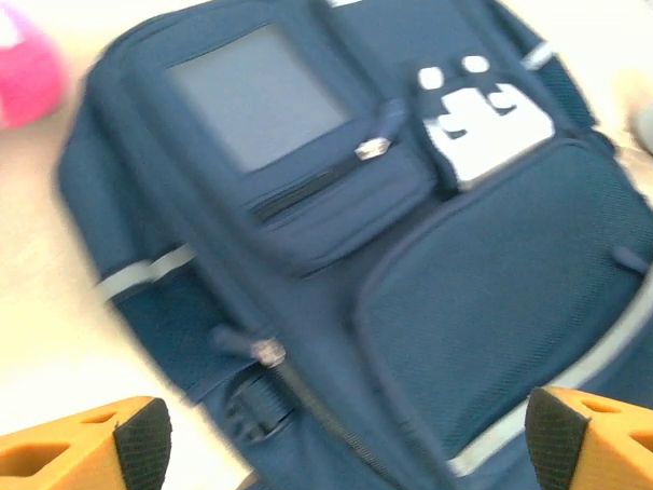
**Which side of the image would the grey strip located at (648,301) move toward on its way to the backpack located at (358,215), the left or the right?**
Left.

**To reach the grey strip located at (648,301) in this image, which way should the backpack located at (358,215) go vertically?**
Down.

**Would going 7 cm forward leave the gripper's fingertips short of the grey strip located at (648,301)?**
Yes.

